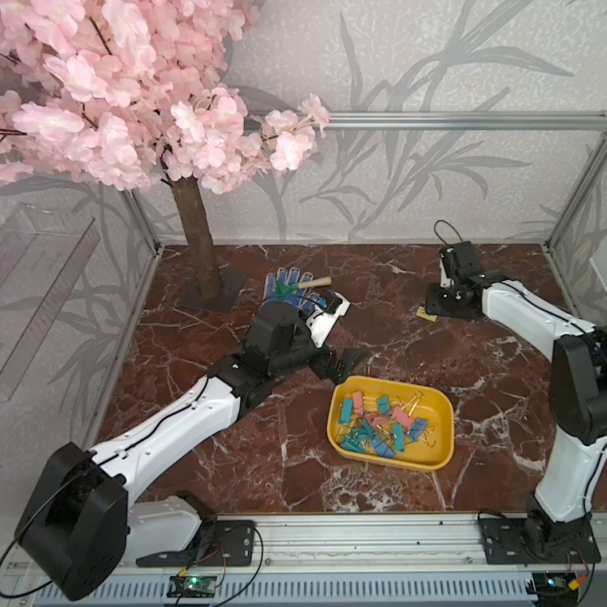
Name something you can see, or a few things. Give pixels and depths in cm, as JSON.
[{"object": "pink binder clip", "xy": [402, 417], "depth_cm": 87.1}, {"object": "blue binder clip", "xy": [420, 424], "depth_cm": 87.8}, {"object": "yellow plastic storage tray", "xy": [435, 405], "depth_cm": 90.2}, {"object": "teal binder clip", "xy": [346, 410], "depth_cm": 88.9}, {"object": "green wooden-handled garden tool", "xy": [282, 290], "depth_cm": 111.9}, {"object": "blue dotted work glove", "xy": [284, 284], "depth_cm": 113.7}]
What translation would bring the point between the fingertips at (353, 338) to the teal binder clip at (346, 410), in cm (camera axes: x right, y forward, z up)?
-1.0, 10.1, -16.6
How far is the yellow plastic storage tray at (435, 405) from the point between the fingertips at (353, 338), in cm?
26.6
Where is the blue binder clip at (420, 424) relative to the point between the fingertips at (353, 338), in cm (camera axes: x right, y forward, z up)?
14.4, 8.9, -19.1
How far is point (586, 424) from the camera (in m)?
0.505
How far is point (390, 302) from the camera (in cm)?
110.2
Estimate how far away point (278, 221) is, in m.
1.220
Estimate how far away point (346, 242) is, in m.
1.254
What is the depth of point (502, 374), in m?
0.972
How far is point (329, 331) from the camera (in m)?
0.699
